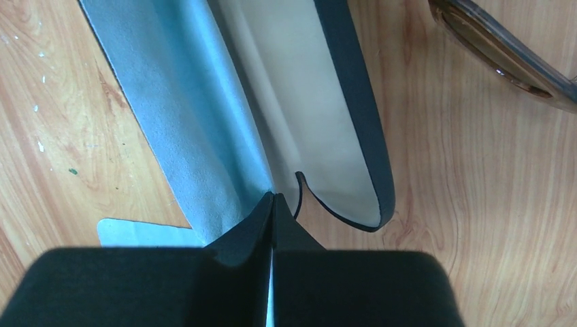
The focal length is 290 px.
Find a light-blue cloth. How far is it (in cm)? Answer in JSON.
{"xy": [159, 34], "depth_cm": 11.3}
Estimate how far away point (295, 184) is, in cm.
16.1
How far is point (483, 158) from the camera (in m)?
0.15
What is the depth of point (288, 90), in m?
0.14
